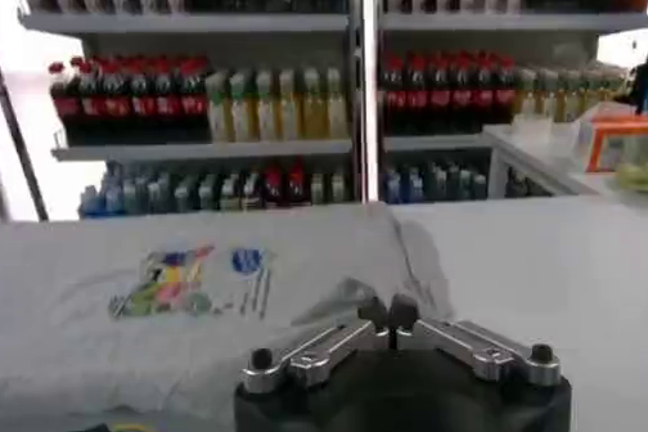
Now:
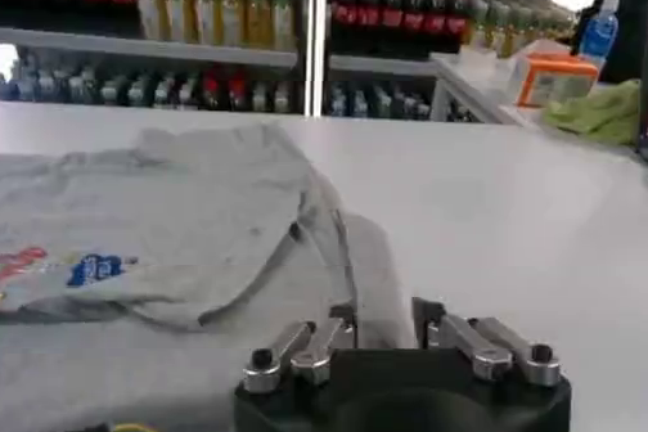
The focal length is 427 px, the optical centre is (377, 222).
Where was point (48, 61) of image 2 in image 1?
[131, 171]
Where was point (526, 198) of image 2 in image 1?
[626, 281]
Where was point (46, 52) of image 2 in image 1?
[130, 163]
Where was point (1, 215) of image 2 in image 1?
[84, 344]
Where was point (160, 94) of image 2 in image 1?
[226, 190]
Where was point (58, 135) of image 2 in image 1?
[137, 251]
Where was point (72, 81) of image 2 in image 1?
[150, 186]
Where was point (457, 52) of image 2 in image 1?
[510, 122]
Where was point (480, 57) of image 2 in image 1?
[534, 124]
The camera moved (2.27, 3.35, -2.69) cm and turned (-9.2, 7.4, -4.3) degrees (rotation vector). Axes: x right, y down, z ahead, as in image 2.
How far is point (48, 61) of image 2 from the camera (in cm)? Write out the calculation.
Same point in image 1: (131, 171)
Lens distortion: small
With the camera's turn undone = (131, 171) rotated by (9.2, -7.4, 4.3) degrees = (47, 68)
Disparity in y = 68 - 61 = 7 px, too small to triangulate
Depth ≈ 139.0 cm
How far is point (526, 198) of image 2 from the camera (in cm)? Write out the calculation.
Same point in image 1: (626, 281)
Lens distortion: small
With the camera's turn undone = (626, 281) rotated by (9.2, -7.4, 4.3) degrees = (552, 226)
Disparity in y = 226 - 198 = 28 px
Pixels from centre = 226 - 222 = 4 px
Depth = (focal length * move down - pixels from centre * move ahead) / disparity = (427 * 3.35 - 4 * (-2.69)) / 28 = (1430.45 - (-10.76)) / 28 = 1441.21 / 28 = 51.5 cm
